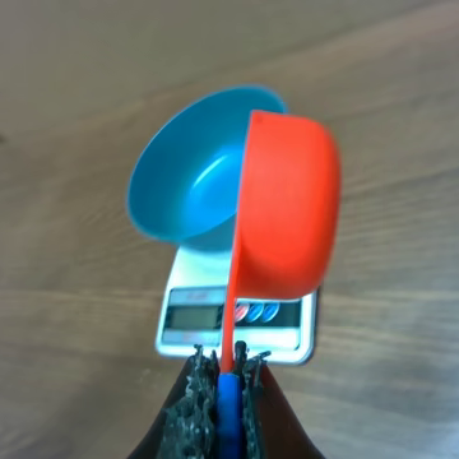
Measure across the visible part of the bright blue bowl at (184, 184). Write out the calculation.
Actual span: about 15.8 cm
Edge pixels: (168, 241), (231, 88)
Span in pixels = sqrt((231 - 168)^2 + (241 - 88)^2) = 165 px
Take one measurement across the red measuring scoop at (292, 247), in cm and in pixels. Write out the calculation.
Actual span: about 2.8 cm
Edge pixels: (234, 240), (330, 252)
Span in pixels = sqrt((330 - 234)^2 + (252 - 240)^2) = 97 px
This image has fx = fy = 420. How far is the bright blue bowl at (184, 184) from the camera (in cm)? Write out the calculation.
Depth = focal length * actual span / span in pixels = 420 * 15.8 / 165 = 40.2 cm
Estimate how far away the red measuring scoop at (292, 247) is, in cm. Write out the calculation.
Depth = focal length * actual span / span in pixels = 420 * 2.8 / 97 = 12.1 cm
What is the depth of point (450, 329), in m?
0.29
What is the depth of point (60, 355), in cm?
47.2
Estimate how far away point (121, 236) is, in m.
0.54
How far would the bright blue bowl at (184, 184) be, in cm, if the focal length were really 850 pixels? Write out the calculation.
Depth = focal length * actual span / span in pixels = 850 * 15.8 / 165 = 81.4 cm
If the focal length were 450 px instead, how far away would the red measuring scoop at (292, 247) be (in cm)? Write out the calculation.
Depth = focal length * actual span / span in pixels = 450 * 2.8 / 97 = 13.0 cm
